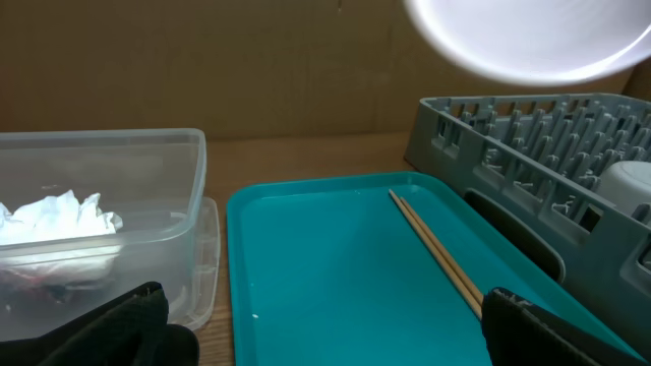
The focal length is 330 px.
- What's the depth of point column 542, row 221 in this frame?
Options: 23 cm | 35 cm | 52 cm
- 35 cm
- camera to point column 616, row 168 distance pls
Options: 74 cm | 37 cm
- 37 cm
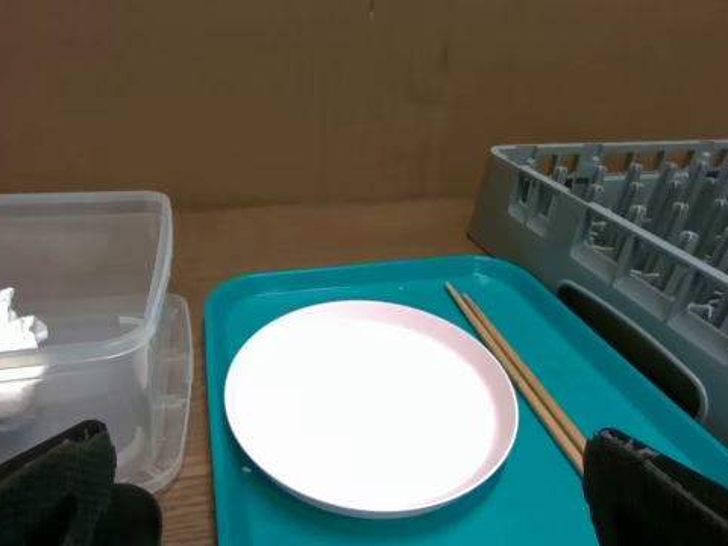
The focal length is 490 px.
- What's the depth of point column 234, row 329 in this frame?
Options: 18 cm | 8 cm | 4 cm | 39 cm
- 39 cm
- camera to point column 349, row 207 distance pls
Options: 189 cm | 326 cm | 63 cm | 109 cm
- 63 cm
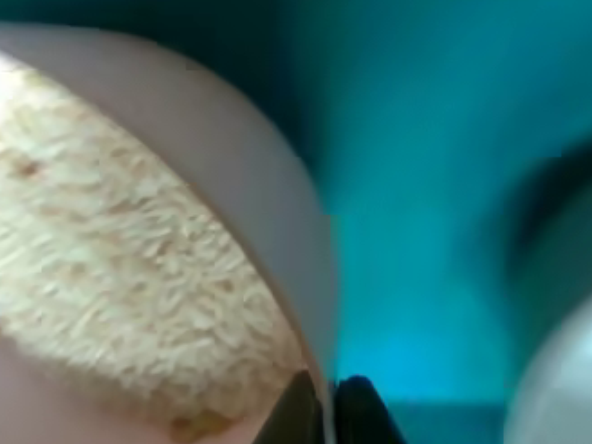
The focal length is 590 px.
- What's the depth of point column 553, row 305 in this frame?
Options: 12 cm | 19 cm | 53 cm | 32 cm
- 12 cm
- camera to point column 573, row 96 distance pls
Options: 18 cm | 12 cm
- 12 cm
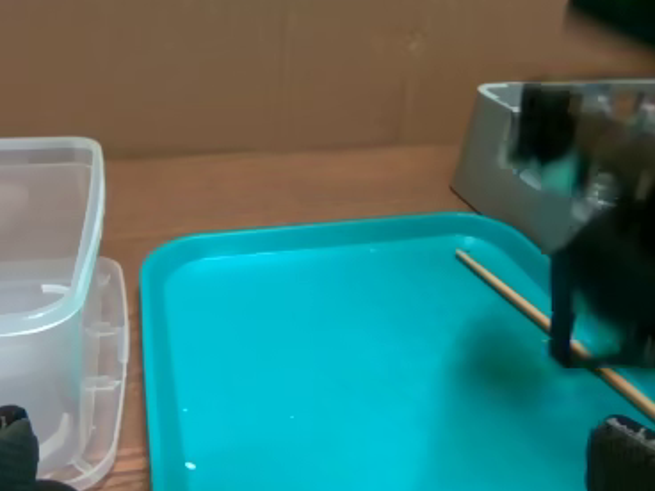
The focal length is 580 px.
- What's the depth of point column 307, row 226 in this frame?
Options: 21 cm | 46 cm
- 46 cm
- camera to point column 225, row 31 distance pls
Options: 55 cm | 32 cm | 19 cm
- 55 cm
